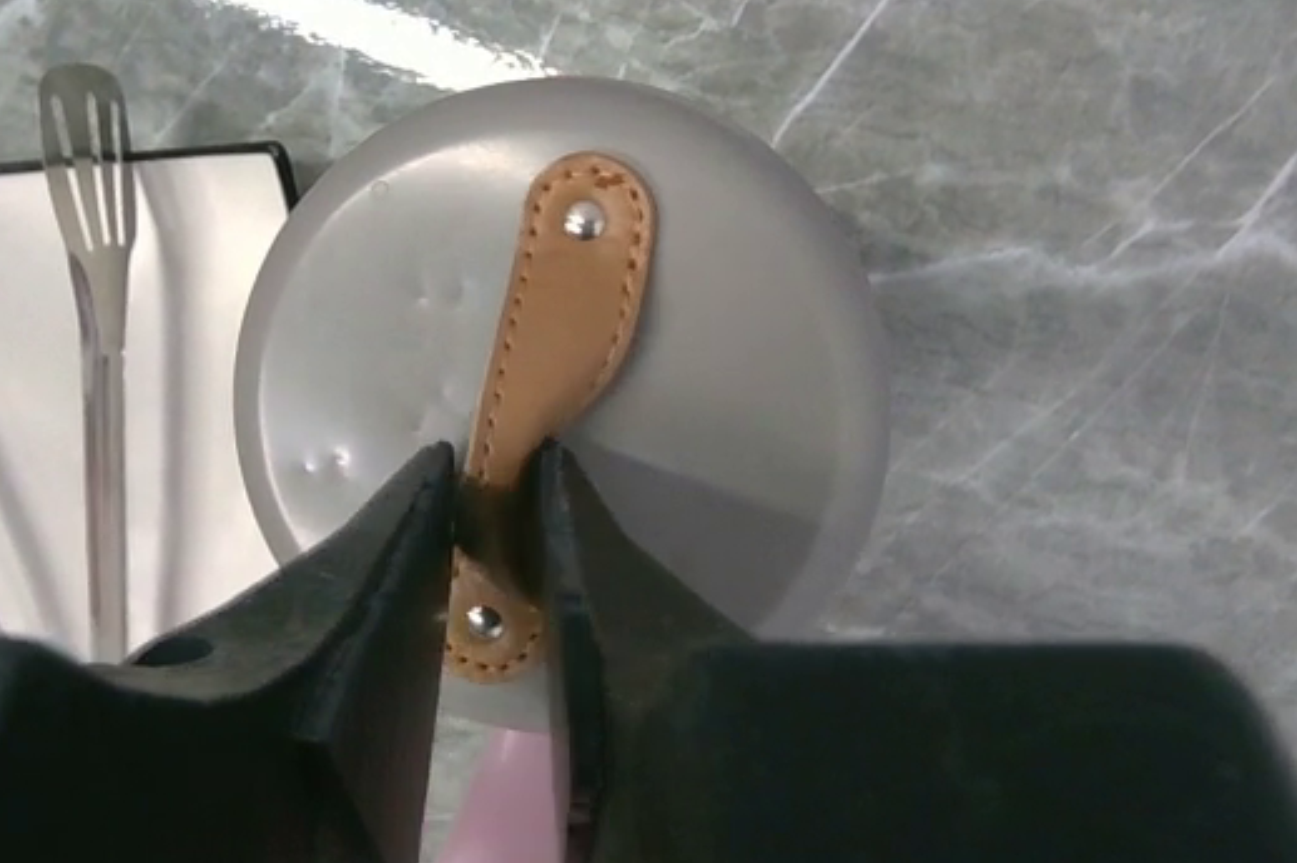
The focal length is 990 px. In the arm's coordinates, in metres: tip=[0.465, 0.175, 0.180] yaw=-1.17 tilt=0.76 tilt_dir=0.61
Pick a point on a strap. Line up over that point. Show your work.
Strap: pixel (573, 299)
Where the gripper would land: (493, 468)
Offset right in the image ≈ 0.013 m
Offset up in the image ≈ 0.026 m
Image right, in the arm's axes = (cos(yaw), sin(yaw)) = (cos(-1.17), sin(-1.17)) = (0.390, -0.921)
Image up, in the arm's axes = (-sin(yaw), cos(yaw)) = (0.921, 0.390)
Move = offset right * image right + offset up * image up = 0.013 * (0.390, -0.921) + 0.026 * (0.921, 0.390) = (0.029, -0.002) m
Goal = tip + move = (0.465, 0.175) + (0.029, -0.002) = (0.494, 0.173) m
Length of the move = sqrt(0.029^2 + (-0.002)^2) = 0.029 m
Lined up before moving (within 0.02 m)? 0.029 >= 0.02, so no
